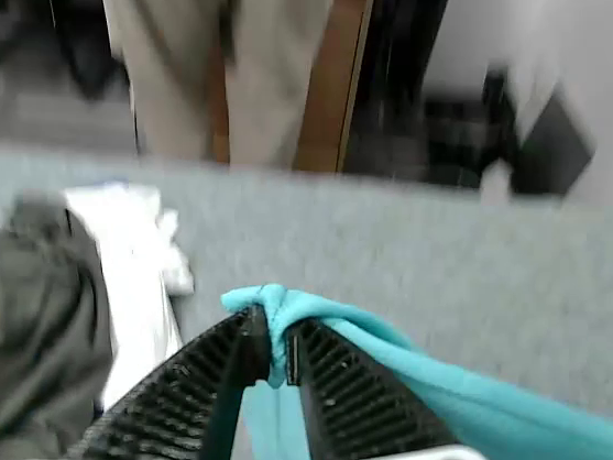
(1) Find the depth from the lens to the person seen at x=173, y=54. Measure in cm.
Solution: 76.3 centimeters
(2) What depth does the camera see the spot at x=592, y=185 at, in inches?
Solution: 41.4 inches
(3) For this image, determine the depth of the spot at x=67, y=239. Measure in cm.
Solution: 51.1 centimeters
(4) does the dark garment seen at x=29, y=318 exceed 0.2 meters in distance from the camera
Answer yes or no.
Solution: yes
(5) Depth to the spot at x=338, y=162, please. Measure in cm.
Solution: 115.2 centimeters
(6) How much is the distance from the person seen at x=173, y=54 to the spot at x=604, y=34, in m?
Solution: 0.816 meters
